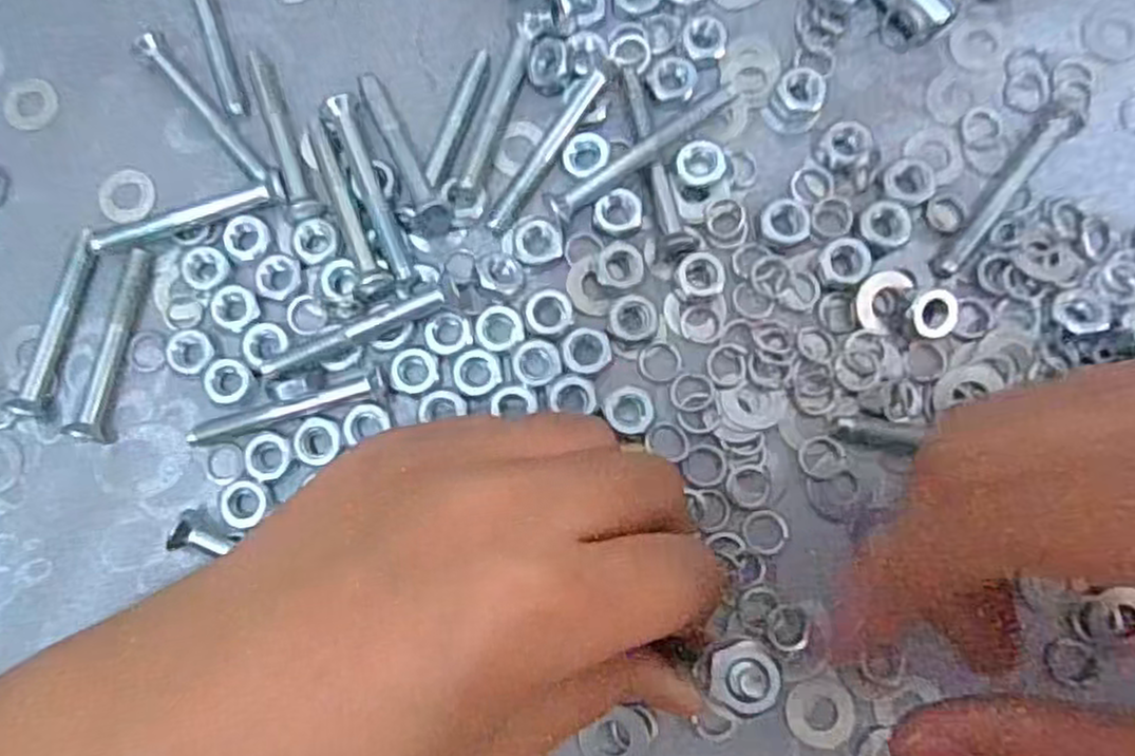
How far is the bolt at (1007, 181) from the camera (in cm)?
21.1
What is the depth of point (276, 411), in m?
0.210
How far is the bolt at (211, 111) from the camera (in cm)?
23.0
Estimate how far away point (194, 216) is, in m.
0.221
